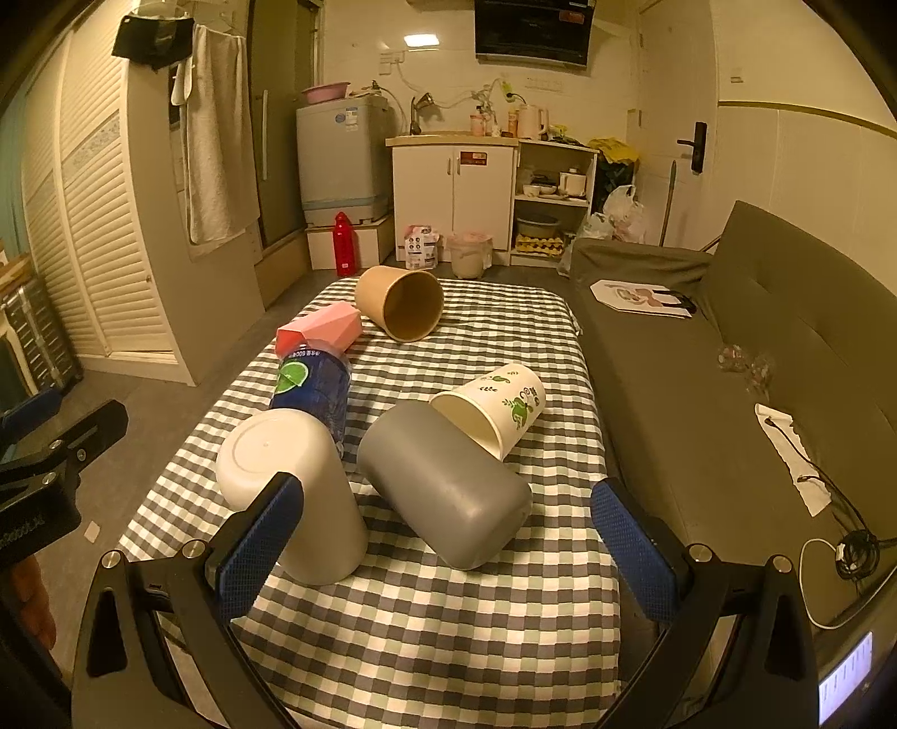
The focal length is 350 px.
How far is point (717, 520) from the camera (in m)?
0.401
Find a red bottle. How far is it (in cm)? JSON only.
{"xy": [343, 234], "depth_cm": 180.9}
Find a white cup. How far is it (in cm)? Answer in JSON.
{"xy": [493, 408], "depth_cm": 23.2}
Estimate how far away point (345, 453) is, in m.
0.281
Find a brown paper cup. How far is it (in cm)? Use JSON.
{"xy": [403, 302], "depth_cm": 45.9}
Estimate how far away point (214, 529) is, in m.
0.207
